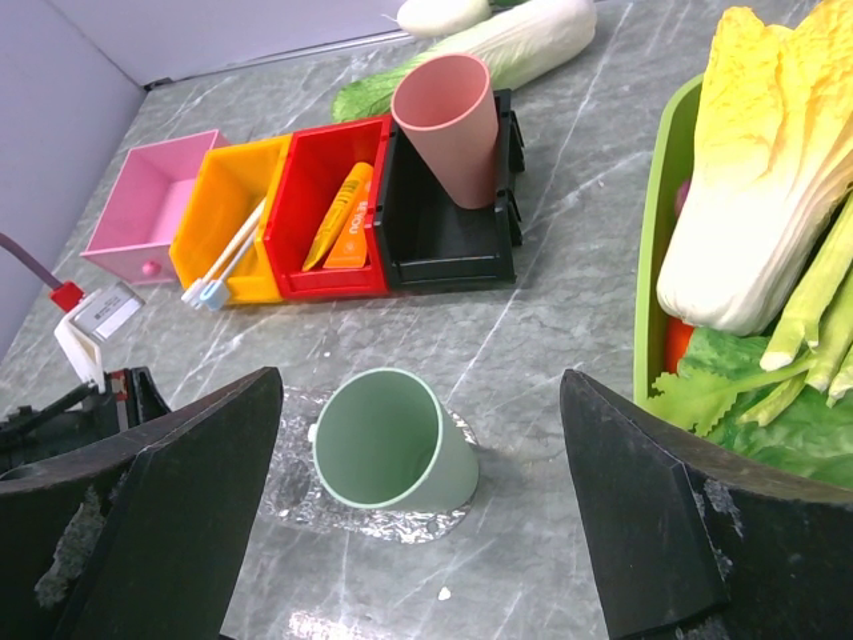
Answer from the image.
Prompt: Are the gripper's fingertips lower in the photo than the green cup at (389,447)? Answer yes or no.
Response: No

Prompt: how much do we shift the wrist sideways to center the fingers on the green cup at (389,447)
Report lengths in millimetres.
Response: 31 left

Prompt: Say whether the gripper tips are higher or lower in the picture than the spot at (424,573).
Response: Higher

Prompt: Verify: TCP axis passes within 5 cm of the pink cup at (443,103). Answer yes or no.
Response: No

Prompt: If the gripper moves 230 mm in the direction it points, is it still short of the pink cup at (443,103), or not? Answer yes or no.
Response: Yes

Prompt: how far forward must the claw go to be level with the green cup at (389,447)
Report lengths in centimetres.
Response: 9.8

